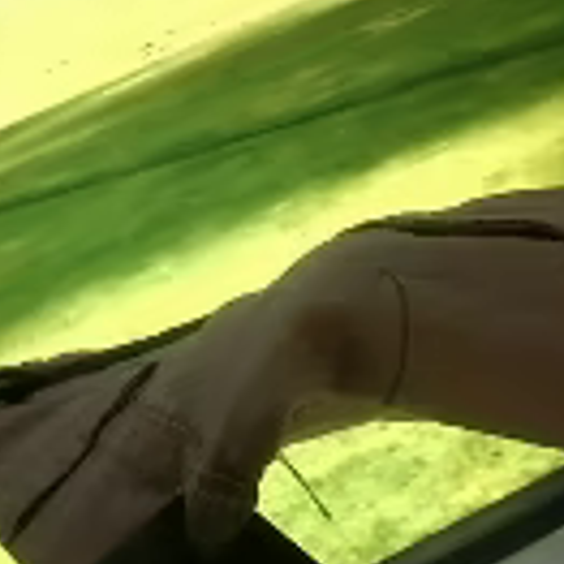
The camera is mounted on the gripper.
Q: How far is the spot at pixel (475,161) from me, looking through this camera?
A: 57.9 cm
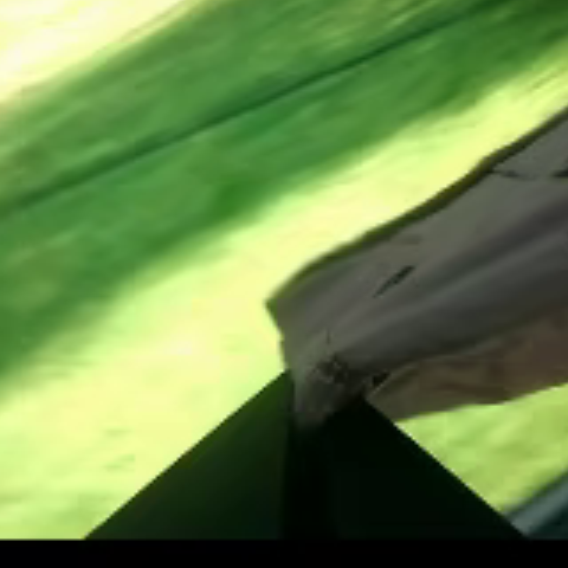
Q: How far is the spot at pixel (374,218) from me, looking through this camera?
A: 41.6 cm
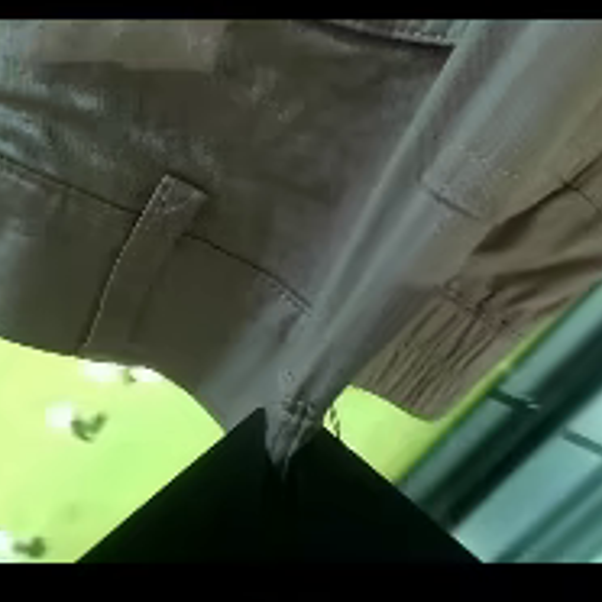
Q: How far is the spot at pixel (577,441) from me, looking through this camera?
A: 27.5 cm
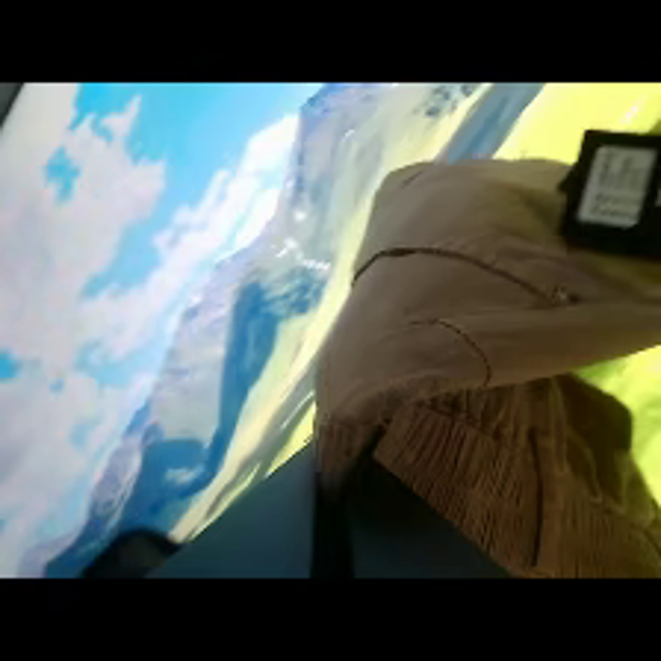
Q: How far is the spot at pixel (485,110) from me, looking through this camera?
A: 55.1 cm
